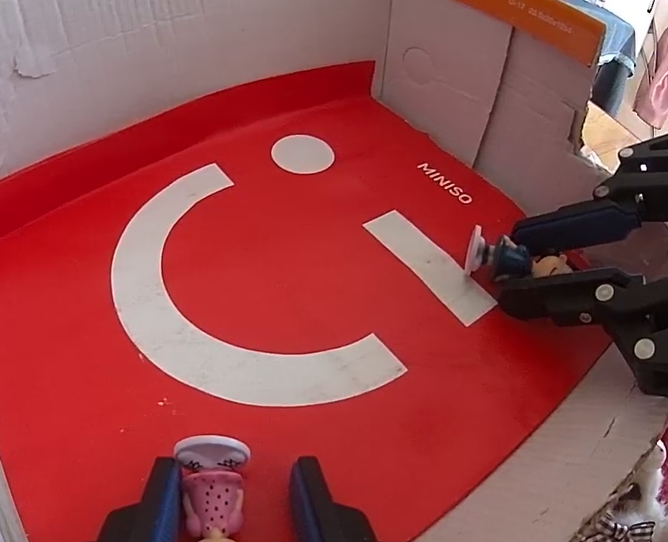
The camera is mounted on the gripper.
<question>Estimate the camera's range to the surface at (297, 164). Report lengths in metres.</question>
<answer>around 0.228 m</answer>
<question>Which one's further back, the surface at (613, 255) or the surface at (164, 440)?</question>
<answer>the surface at (613, 255)</answer>
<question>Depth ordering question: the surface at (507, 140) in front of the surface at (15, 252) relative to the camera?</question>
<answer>no</answer>
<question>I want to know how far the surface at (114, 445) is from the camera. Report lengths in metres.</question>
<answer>around 0.120 m</answer>
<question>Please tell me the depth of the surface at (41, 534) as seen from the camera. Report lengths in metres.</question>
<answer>around 0.095 m</answer>
